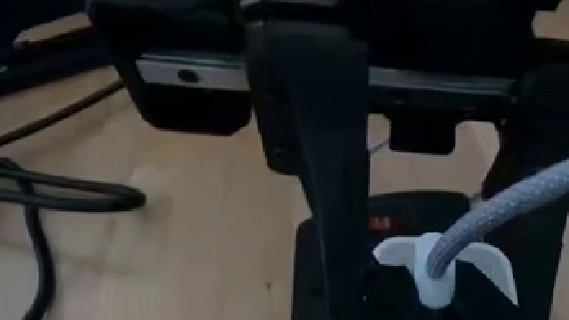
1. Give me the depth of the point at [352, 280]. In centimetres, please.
I'd estimate 11 centimetres.
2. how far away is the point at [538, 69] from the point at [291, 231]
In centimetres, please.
Estimated: 21 centimetres.
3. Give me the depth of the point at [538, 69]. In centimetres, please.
13 centimetres.
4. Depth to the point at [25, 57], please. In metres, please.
Approximately 0.61 metres.
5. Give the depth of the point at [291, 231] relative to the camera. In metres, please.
0.32 metres or so.
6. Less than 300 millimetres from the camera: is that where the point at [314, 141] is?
yes
